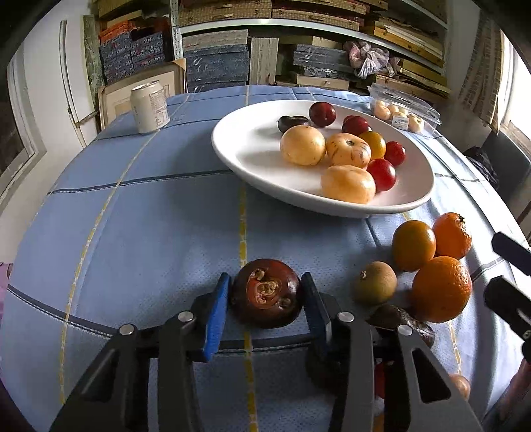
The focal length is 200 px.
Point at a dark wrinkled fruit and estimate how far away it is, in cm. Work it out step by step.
Position in the image: (264, 294)
Edges: (233, 283), (302, 303)
Apparent size = sqrt((302 - 233)^2 + (303 - 283)^2) = 72 px
Actual size: about 3.9 cm
Distance from the camera = focal length * actual size / apparent size = 200 * 3.9 / 72 = 10.8 cm
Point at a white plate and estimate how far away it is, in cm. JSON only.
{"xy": [246, 138], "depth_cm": 22.9}
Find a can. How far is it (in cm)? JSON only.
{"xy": [148, 98], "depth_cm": 24.1}
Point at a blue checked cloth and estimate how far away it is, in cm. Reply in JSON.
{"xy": [135, 231], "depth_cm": 15.3}
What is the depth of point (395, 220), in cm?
16.5
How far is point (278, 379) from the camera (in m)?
0.090
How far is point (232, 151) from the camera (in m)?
0.196
